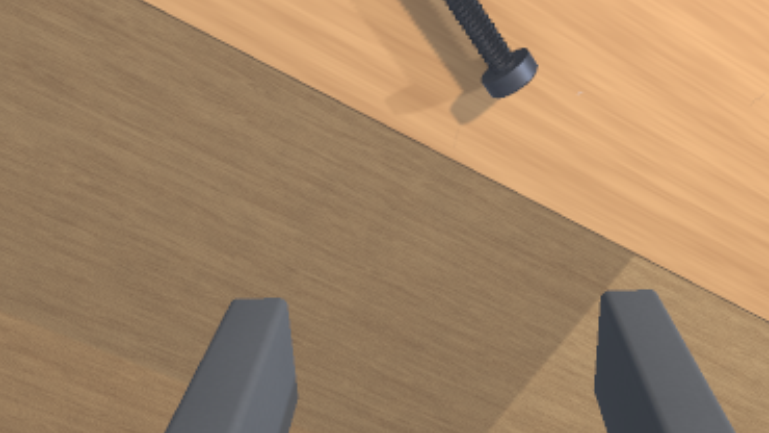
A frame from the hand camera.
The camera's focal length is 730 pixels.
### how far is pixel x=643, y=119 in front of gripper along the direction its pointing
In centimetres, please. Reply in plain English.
Looks like 20.7 cm.

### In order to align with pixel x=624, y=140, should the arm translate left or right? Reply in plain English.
My answer: right.

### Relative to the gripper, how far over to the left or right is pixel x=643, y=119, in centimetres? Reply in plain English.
8.9 cm to the right, more or less.

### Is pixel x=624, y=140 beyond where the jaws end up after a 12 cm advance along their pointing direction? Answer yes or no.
yes

